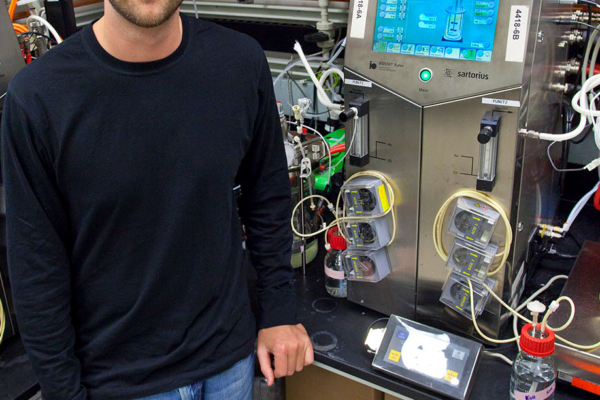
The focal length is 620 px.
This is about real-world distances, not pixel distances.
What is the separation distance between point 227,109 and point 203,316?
0.40 m

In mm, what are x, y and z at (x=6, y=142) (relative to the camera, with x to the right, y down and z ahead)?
(-484, -95, 1003)

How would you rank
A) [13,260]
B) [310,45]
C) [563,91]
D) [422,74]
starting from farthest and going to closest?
[310,45] → [563,91] → [422,74] → [13,260]

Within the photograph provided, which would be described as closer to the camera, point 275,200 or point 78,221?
point 78,221

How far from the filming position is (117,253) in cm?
111

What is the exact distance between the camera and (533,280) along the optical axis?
1631mm

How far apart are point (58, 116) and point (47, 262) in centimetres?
26

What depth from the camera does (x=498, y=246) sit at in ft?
4.36

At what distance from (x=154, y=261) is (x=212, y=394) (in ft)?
1.11

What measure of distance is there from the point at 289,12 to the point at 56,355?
5.67 feet

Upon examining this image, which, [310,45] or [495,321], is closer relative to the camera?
[495,321]

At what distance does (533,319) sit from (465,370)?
0.59 ft

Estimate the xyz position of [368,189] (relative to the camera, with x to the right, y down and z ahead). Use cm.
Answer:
(16, -3, 145)

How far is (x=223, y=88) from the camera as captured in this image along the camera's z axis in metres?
1.16

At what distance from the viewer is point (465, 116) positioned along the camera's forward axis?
1261 mm

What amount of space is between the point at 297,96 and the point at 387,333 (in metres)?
1.22

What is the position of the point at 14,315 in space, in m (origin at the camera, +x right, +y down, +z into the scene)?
(-0.70, 0.28, 1.52)

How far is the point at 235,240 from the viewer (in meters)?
1.27

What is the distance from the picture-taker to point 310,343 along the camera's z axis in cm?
145

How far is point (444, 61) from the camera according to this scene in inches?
48.7

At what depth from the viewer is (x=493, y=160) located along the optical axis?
126 cm

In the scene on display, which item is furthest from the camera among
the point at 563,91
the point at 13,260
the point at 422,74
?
the point at 563,91

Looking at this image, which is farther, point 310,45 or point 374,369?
point 310,45
